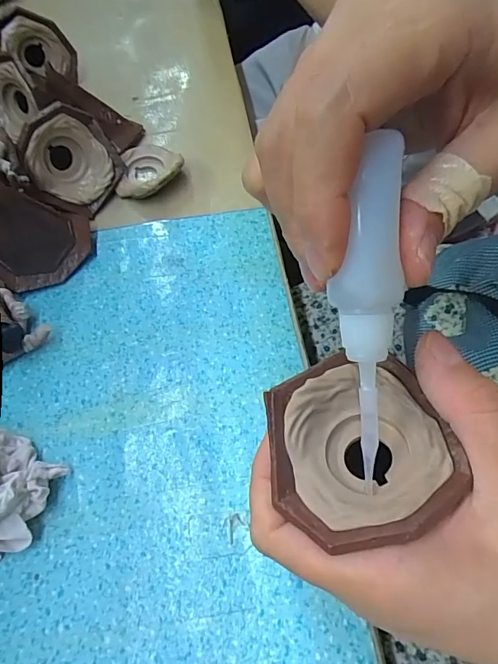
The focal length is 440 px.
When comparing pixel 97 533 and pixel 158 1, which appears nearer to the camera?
pixel 97 533

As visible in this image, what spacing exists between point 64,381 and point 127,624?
12.6 centimetres

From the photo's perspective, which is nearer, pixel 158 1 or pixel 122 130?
pixel 122 130

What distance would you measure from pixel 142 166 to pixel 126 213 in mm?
42

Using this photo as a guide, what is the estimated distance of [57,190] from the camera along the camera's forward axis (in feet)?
0.961

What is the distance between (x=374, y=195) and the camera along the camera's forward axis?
11.8 centimetres

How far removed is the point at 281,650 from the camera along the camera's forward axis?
0.189 metres

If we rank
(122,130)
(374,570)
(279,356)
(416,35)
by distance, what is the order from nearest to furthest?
1. (416,35)
2. (374,570)
3. (279,356)
4. (122,130)

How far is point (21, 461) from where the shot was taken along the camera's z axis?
21.3 cm

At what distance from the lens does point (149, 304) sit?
27.3 cm

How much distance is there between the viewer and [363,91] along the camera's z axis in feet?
0.342

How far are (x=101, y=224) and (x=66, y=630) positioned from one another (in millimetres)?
233

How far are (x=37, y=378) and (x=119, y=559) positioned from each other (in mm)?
110

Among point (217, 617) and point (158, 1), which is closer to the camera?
point (217, 617)

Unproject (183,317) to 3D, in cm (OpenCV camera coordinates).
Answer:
(-3.9, -0.9, 26.7)

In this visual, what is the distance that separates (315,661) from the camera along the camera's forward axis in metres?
0.186

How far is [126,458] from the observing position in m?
0.229

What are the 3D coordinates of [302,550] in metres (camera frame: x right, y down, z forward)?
(0.017, 0.069, 0.141)

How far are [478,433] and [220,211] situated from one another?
0.226 metres

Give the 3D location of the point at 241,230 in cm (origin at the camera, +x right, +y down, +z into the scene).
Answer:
(-0.5, -6.8, 29.7)

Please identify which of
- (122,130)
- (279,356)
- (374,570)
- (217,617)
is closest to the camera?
(374,570)

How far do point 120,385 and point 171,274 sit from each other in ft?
0.255

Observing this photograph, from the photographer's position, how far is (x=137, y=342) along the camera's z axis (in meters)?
0.261
